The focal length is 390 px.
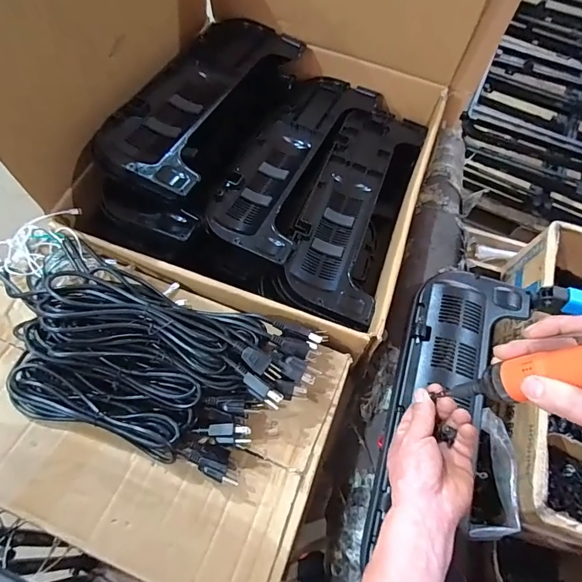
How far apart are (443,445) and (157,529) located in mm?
353

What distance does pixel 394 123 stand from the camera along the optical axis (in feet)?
2.696

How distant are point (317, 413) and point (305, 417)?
17 millimetres

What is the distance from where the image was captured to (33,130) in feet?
1.766

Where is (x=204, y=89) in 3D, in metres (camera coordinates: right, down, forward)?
(-0.149, -0.348, 0.674)

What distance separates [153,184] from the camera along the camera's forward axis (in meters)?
0.571

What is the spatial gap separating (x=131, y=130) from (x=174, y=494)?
52.2 cm

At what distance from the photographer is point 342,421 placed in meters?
0.755

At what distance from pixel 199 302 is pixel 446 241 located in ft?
1.486

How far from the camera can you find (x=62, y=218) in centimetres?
63.1

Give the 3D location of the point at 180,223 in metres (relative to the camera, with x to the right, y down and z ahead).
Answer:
(-0.168, -0.103, 0.595)

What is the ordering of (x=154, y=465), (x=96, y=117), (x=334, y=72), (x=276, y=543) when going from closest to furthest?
(x=276, y=543)
(x=154, y=465)
(x=96, y=117)
(x=334, y=72)

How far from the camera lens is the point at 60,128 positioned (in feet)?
1.910

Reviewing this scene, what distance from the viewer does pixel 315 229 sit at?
0.694 meters

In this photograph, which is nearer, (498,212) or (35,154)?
(35,154)

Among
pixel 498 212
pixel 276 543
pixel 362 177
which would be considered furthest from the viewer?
pixel 498 212

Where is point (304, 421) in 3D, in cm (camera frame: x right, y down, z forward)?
(1.8, 17.5, 52.2)

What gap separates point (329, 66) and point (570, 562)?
1.011 metres

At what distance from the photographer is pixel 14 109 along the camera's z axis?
0.501m

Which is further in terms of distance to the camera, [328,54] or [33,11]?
[328,54]

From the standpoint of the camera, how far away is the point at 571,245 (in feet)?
2.508

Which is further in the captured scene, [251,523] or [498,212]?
[498,212]

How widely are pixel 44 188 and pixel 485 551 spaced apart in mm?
908
